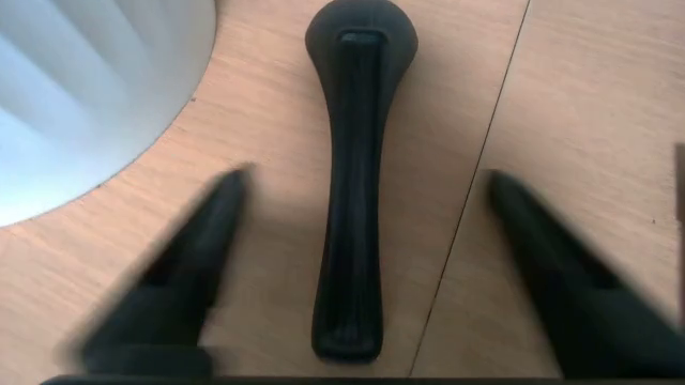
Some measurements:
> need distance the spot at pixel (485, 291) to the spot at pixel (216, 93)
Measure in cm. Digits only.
13.4
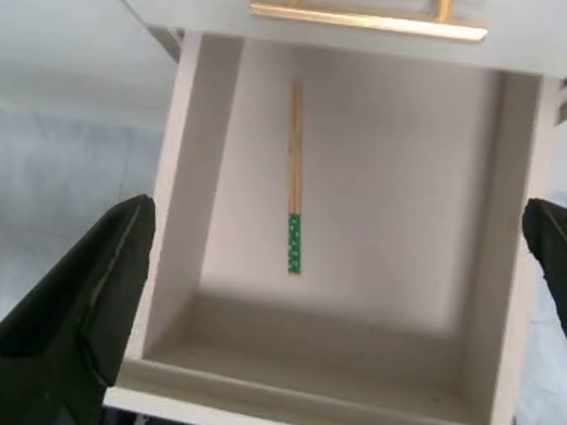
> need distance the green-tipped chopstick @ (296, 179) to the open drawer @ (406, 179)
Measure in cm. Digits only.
13.2
